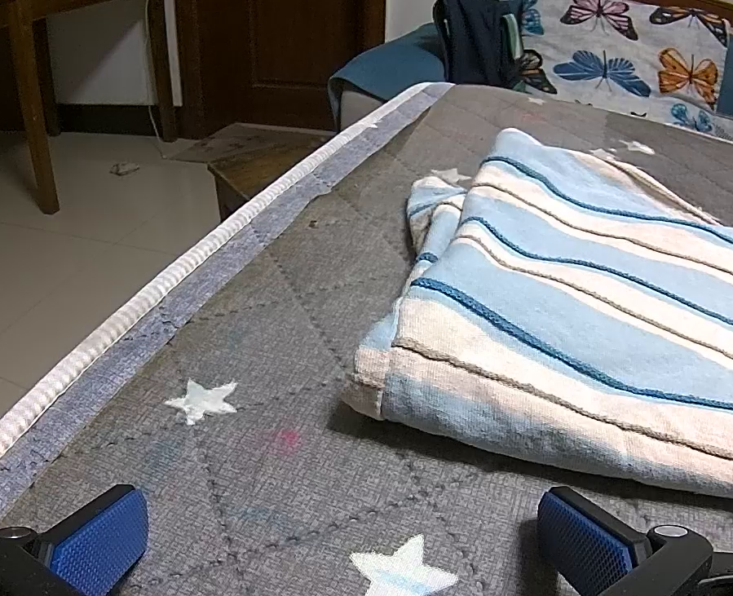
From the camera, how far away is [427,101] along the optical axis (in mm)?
512

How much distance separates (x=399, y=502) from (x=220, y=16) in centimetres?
251.9

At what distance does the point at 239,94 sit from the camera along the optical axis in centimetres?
252.2

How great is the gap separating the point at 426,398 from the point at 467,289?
42 mm

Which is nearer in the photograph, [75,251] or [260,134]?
[75,251]

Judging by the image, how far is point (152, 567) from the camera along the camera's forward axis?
0.138 meters

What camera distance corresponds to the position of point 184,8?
7.078 ft

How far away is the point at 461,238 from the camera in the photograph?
0.717 ft

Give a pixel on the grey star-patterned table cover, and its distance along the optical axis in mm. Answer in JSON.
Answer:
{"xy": [265, 452], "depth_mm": 174}

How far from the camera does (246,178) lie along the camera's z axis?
1.078 meters

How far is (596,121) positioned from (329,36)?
2.014 m

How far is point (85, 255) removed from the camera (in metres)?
1.615

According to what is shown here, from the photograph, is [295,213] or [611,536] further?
[295,213]

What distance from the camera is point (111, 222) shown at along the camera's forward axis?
70.20 inches

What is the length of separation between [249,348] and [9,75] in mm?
3080

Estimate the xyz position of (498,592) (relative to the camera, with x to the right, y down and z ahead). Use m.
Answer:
(0.033, 0.072, 0.136)

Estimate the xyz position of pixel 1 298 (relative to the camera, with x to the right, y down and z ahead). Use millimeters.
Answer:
(-972, -17, 1427)

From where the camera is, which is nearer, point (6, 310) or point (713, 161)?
point (713, 161)
